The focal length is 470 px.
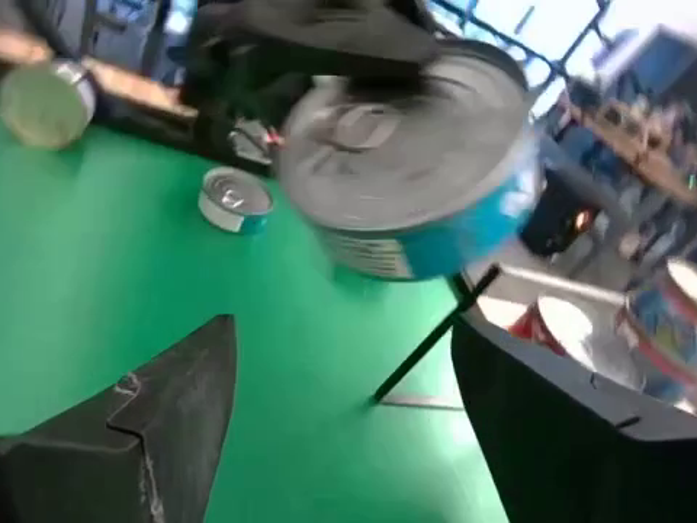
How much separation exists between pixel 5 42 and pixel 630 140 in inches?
139.72

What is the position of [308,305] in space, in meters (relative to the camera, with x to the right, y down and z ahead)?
(-0.043, 0.047, 0.504)

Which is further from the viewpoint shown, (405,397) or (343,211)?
(405,397)

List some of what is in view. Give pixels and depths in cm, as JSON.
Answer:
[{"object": "can", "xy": [408, 160], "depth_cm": 14.8}]

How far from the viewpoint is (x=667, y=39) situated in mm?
3682

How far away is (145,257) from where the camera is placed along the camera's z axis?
43.7cm

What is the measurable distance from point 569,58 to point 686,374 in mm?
4278

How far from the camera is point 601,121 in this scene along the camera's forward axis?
3325 millimetres

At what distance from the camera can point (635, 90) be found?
150.19 inches

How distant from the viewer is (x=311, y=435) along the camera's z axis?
388mm

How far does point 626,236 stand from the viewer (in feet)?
11.013

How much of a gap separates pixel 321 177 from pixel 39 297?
0.310m

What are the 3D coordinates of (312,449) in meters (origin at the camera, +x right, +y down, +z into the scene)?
(-0.029, 0.150, 0.378)

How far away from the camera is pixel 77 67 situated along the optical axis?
0.477 metres

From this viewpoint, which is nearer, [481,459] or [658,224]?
[481,459]

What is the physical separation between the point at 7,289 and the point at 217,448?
349mm

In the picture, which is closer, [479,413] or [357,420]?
[479,413]

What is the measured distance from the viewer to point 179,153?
59.9 centimetres
